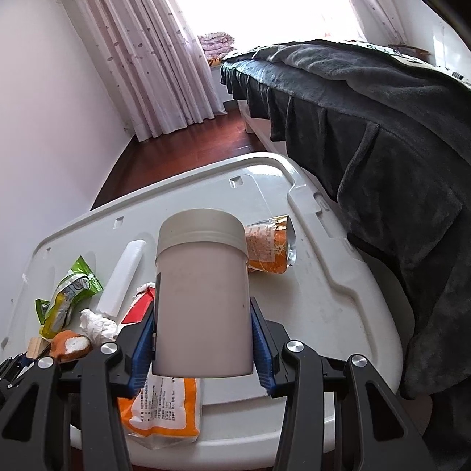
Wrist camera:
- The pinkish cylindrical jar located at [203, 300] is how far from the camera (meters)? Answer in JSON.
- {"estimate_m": 0.086}
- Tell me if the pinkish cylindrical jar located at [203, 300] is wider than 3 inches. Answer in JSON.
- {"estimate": false}
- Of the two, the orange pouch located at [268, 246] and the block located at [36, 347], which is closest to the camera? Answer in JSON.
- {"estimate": "orange pouch"}
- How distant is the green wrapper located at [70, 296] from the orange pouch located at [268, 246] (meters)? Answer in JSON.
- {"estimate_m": 0.277}
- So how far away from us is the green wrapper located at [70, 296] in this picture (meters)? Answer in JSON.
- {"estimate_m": 0.281}
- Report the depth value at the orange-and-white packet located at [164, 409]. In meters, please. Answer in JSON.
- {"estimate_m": 0.148}
